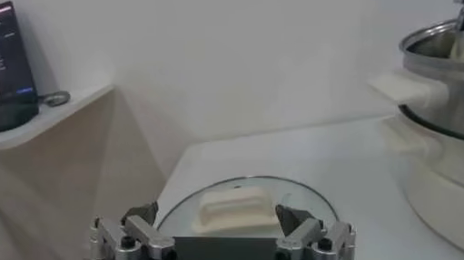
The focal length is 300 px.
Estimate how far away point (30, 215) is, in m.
1.068
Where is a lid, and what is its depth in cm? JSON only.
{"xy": [291, 193], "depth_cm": 49.7}
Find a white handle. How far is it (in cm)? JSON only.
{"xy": [408, 89], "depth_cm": 29.2}
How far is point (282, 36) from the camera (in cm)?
66.1
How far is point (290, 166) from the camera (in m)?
0.580
